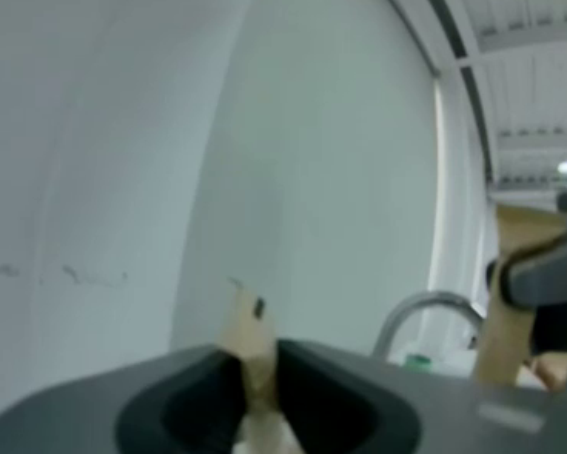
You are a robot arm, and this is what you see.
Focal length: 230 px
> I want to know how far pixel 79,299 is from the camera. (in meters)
0.108 m from the camera.
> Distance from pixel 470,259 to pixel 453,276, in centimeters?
roughly 101.4 cm
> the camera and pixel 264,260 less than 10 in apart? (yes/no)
no
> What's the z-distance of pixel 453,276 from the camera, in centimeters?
The depth is 125.4 cm.
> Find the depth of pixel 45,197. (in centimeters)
Approximately 9.4 cm.
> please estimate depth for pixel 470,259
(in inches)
About 75.9 in.
